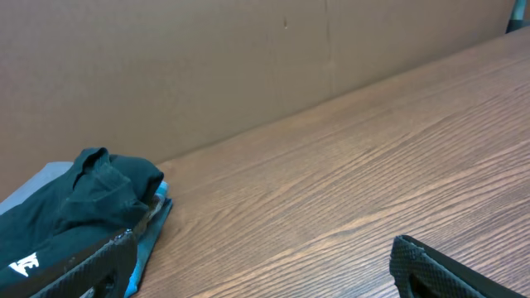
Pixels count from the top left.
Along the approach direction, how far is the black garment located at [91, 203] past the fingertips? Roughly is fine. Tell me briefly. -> 17 cm forward.
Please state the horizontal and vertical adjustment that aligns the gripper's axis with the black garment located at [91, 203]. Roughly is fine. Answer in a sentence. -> It's 19 cm to the left and 11 cm down.
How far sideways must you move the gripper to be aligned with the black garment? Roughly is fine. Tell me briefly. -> Close to 19 cm to the left.
